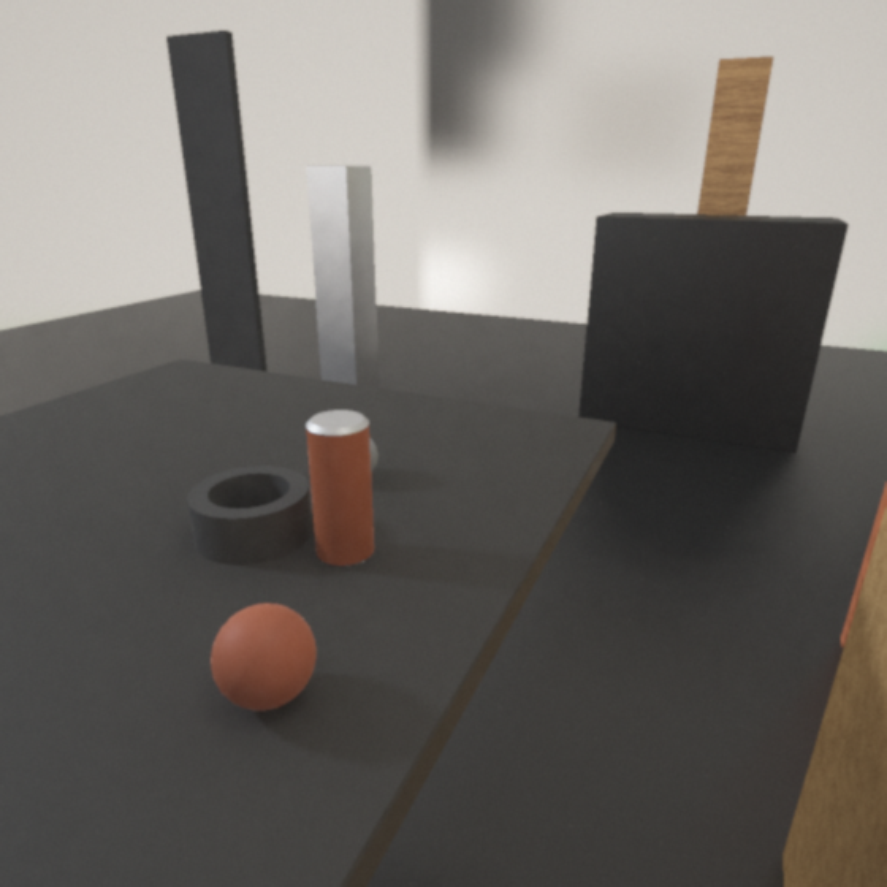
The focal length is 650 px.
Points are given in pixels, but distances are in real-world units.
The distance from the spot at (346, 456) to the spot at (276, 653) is 18.5 cm.
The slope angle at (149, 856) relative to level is 0°.
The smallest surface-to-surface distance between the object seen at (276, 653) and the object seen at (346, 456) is 12.0 cm.
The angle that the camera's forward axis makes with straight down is 68°.
